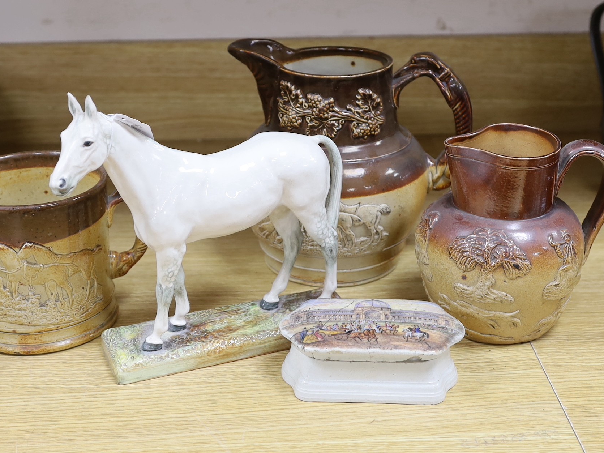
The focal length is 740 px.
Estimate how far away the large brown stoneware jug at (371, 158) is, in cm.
75.0
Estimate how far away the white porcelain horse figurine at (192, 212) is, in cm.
61.7
